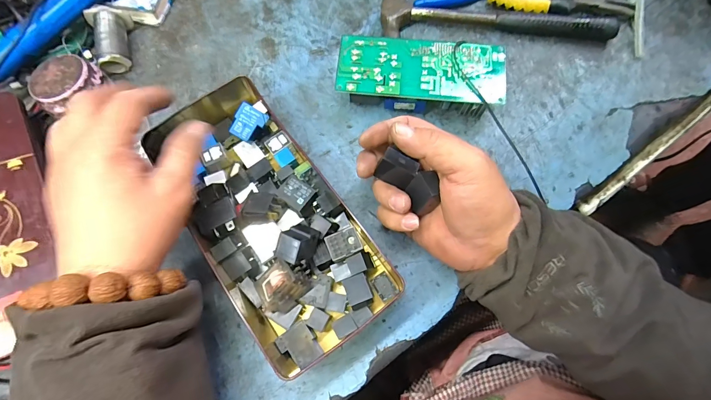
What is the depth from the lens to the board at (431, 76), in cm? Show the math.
Edges: (337, 67), (506, 78)
Physical size across the view ≈ 17.2 cm
Size in pixels = √((506 − 337)² + (78 − 67)²) = 169 px
Focal length ≈ 350 px
Depth = focal length × physical size / size in pixels = 350 × 17.2 / 169 = 35.6 cm
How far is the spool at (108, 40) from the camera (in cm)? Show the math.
Edges: (104, 6), (121, 73)
Physical size across the view ≈ 7.8 cm
Size in pixels = √((121 − 104)² + (73 − 6)²) = 69 px
Depth = focal length × physical size / size in pixels = 350 × 7.8 / 69 = 39.6 cm
